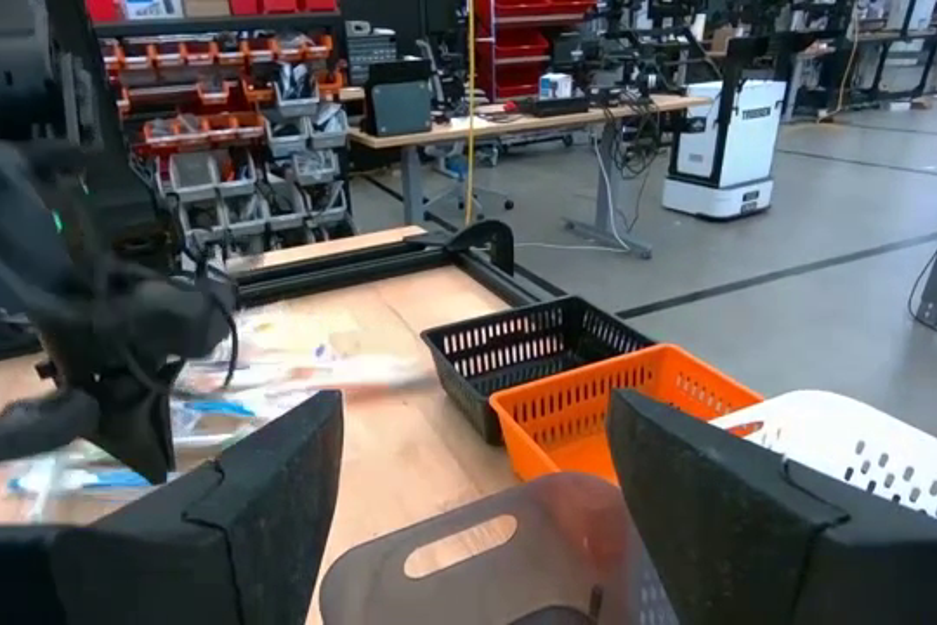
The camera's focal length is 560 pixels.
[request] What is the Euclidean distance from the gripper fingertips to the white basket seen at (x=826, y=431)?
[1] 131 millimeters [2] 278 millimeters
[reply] [2]
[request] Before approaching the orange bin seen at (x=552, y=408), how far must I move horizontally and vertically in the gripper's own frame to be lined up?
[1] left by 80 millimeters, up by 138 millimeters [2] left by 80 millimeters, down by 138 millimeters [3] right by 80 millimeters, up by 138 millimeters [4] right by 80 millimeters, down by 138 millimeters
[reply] [4]
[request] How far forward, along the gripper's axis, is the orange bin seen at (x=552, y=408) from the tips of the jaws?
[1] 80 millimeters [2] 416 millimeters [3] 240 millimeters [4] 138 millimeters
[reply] [3]
